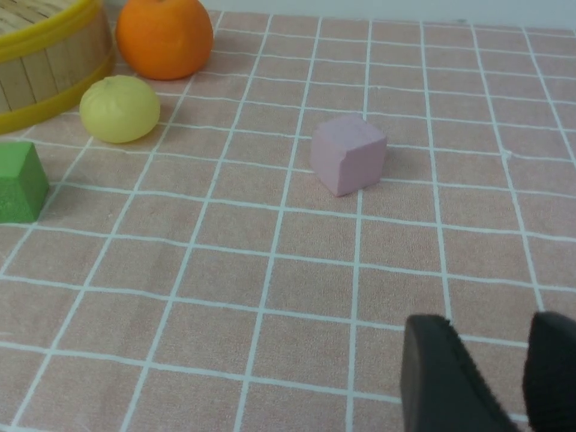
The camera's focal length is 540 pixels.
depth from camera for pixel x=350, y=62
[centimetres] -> 49.6
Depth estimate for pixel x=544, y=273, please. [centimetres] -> 31.8
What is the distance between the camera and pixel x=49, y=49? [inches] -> 15.2
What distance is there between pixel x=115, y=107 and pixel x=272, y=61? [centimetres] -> 17.3
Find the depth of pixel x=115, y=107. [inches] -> 14.6
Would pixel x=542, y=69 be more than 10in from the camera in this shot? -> yep
